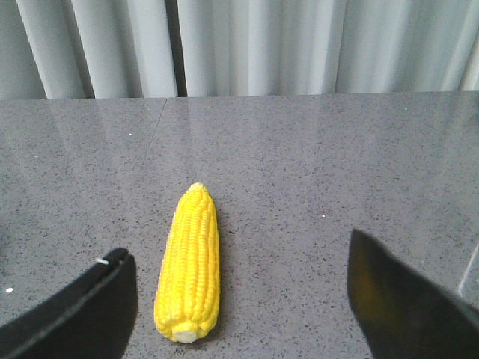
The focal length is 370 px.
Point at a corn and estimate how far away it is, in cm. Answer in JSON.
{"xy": [191, 262], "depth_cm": 30.3}
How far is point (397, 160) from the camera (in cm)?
50.3
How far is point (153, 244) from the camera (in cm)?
38.3
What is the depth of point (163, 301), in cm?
28.2
